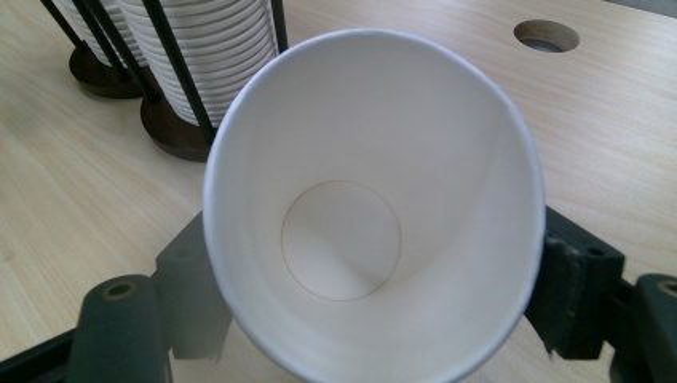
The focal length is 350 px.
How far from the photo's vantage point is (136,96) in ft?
0.825

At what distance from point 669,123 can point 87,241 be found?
1.141 feet

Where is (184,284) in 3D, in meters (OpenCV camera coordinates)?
(-0.029, 0.018, 0.066)

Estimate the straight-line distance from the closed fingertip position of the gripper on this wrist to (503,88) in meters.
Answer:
0.184

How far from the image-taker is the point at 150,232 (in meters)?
0.184

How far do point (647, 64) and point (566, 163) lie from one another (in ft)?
0.424

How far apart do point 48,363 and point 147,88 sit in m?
0.206

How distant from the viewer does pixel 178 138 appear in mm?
211

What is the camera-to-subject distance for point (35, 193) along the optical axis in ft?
0.669

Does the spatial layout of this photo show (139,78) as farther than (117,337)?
Yes

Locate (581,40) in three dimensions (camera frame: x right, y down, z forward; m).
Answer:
(0.192, -0.118, 0.270)

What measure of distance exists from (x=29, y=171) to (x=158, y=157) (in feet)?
0.265

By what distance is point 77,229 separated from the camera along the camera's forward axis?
18.8cm

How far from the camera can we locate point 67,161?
0.717ft

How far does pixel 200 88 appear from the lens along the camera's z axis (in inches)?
7.46

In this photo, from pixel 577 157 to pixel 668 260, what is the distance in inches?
2.67

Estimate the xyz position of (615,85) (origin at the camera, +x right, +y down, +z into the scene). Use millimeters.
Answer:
(192, -73, 238)

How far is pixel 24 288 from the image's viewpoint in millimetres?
169

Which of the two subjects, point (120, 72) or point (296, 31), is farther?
point (296, 31)

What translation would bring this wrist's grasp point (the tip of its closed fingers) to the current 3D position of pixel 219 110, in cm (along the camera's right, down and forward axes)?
(-7.8, -5.3, 9.0)

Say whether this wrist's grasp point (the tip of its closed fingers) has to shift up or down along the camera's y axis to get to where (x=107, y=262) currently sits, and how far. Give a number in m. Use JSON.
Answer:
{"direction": "down", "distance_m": 0.030}

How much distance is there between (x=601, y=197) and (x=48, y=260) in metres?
0.292

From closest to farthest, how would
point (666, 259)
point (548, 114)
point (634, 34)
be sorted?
1. point (666, 259)
2. point (548, 114)
3. point (634, 34)

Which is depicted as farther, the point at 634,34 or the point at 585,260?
the point at 634,34

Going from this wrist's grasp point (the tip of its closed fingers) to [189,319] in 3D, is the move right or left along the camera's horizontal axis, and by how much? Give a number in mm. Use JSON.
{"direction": "left", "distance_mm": 38}

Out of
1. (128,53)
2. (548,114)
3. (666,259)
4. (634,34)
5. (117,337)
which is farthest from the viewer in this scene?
(634,34)

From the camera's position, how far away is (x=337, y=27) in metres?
0.297
